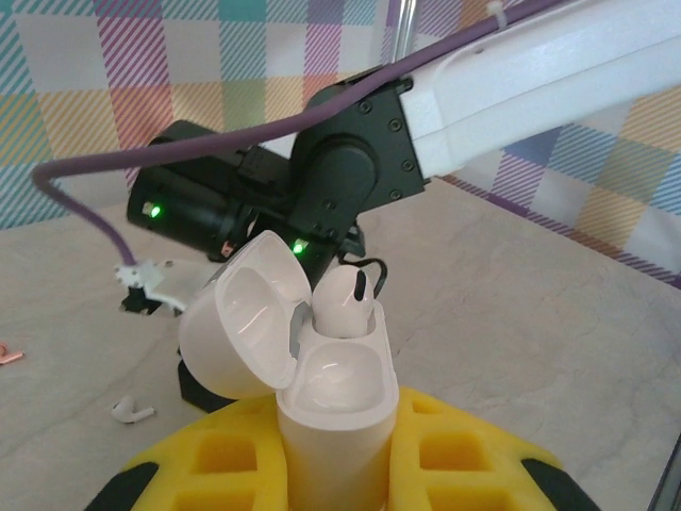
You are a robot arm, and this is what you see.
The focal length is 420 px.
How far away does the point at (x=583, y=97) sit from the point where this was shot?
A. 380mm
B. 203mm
B.
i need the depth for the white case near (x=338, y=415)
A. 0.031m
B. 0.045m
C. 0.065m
C.
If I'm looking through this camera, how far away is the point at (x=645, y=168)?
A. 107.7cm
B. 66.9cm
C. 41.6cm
B.
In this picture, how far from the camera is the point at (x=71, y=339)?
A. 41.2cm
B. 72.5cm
A.
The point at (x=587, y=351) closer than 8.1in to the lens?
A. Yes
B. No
B.
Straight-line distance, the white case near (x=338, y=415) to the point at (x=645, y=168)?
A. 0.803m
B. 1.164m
A.
